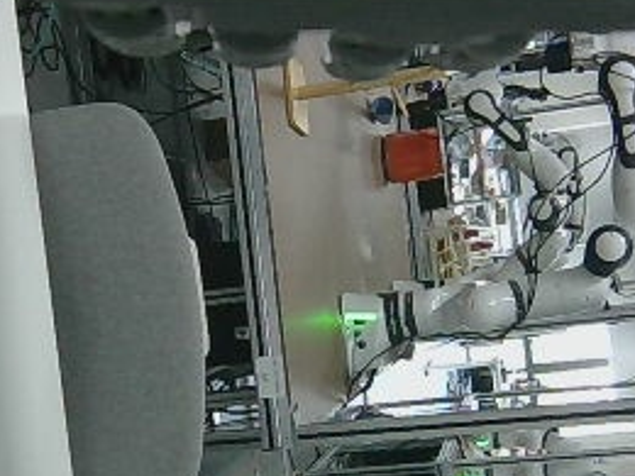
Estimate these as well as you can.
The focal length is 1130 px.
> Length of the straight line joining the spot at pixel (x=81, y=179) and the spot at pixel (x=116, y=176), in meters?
0.036
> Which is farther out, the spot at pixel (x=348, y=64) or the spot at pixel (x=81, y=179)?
spot at pixel (x=81, y=179)
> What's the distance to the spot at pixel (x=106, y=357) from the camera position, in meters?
1.158
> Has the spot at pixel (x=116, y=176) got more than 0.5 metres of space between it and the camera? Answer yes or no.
Yes
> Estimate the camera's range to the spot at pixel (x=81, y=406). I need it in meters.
1.163
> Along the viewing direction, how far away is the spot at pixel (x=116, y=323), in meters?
1.155
